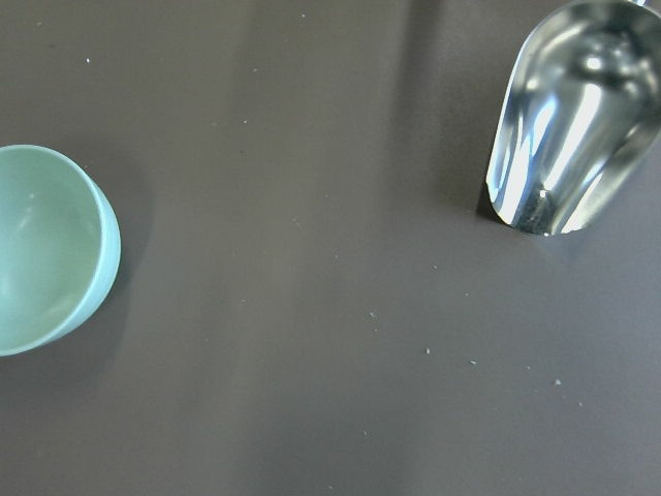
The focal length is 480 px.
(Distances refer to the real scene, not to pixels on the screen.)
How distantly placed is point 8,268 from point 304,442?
0.25 meters

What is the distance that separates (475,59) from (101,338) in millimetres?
333

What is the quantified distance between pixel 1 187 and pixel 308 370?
254mm

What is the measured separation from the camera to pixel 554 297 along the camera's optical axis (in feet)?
1.01

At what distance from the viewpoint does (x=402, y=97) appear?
1.127 ft

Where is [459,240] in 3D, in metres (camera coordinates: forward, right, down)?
(0.320, 0.085, -0.004)

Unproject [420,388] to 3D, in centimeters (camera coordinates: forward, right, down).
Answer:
(30.6, 5.7, 9.1)

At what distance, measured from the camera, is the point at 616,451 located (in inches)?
11.27

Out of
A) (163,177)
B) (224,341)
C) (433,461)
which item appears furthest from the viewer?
(163,177)

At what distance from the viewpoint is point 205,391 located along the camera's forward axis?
0.32m

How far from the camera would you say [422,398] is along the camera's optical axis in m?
0.30

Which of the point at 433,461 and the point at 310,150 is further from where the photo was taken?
the point at 310,150

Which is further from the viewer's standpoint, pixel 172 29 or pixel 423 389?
pixel 172 29

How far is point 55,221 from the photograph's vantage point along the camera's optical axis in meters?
0.36

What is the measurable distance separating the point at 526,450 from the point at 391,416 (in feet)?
0.27

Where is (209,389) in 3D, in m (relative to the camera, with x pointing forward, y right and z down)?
(0.322, -0.083, 0.096)

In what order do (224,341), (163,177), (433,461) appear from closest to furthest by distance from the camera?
(433,461)
(224,341)
(163,177)

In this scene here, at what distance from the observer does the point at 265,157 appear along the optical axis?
348 millimetres

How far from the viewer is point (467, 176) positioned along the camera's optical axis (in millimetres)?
328

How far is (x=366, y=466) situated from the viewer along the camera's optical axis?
0.30m

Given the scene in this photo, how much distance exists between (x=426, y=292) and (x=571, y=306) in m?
0.09

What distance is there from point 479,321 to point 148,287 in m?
0.23
